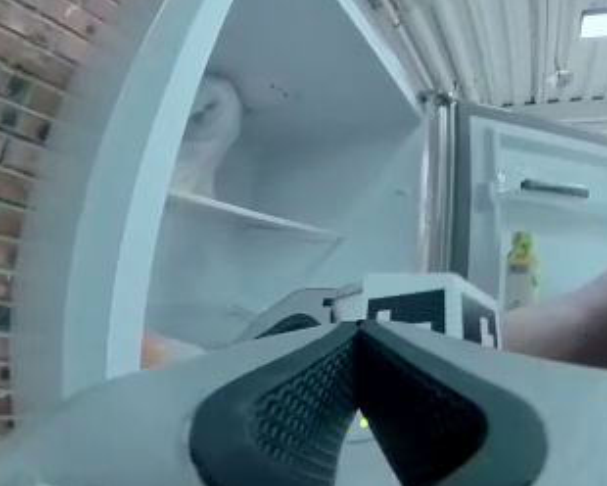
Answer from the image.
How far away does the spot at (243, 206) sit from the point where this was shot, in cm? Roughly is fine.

About 71 centimetres.

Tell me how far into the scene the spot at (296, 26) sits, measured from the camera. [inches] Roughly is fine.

12 inches, roughly.

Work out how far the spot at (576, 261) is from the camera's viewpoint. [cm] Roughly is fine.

Around 39 centimetres.

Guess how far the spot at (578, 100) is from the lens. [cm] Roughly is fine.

Maybe 197 centimetres.

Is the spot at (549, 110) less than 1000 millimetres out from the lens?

no

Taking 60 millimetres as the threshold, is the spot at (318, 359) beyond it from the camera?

yes

